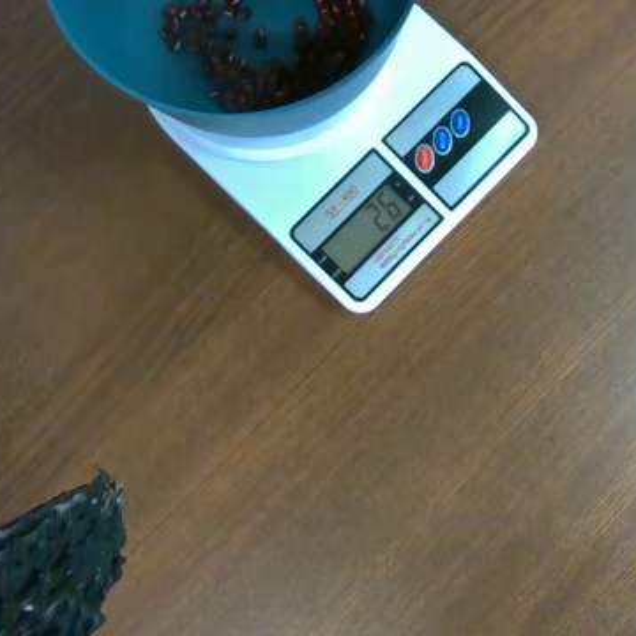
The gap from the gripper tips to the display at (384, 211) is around 9.5 in.
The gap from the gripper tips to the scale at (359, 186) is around 9.7 in.
